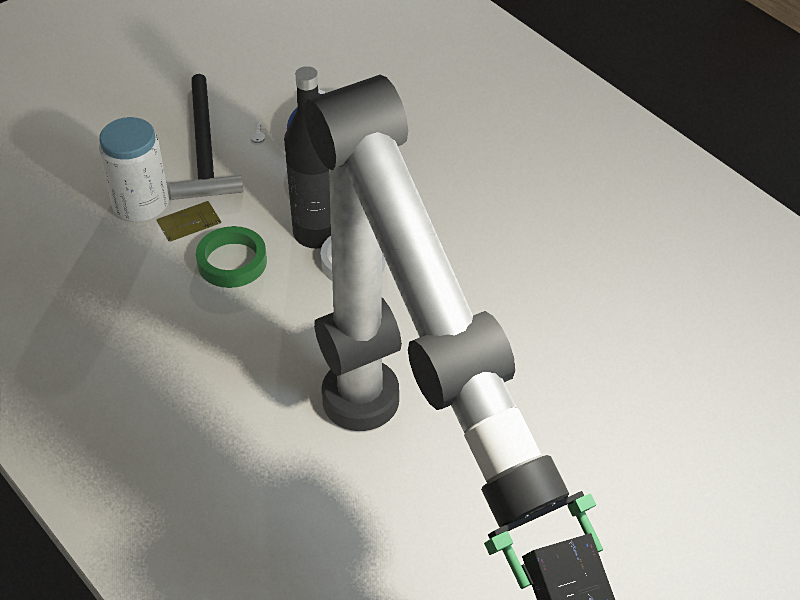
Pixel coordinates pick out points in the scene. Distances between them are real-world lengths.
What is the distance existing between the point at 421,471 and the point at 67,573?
1.068 metres

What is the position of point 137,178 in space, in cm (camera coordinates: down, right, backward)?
(-17.8, -38.5, -208.8)

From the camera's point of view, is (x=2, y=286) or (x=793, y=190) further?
(x=793, y=190)

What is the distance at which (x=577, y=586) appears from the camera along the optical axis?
4.686 ft

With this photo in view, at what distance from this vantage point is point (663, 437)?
1880 millimetres

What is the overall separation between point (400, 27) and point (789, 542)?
45.26 inches

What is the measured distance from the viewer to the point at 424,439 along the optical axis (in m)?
1.882

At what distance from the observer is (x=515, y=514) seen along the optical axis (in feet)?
4.687

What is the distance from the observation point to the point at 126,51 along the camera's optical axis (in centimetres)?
243.4

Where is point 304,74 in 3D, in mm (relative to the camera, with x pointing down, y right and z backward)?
(-303, -128, -1917)

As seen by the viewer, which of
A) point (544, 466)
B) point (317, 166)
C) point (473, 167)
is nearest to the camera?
point (544, 466)

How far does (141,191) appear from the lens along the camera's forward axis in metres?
2.109

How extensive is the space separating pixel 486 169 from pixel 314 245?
31.2 cm

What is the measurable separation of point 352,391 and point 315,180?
331 millimetres

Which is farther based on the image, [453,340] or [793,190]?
[793,190]

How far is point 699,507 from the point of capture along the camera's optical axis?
180.7 centimetres

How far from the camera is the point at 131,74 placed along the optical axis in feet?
7.849

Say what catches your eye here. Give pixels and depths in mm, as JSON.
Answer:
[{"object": "bottle", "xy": [306, 171], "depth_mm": 2002}, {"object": "hammer", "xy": [204, 153], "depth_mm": 2222}]
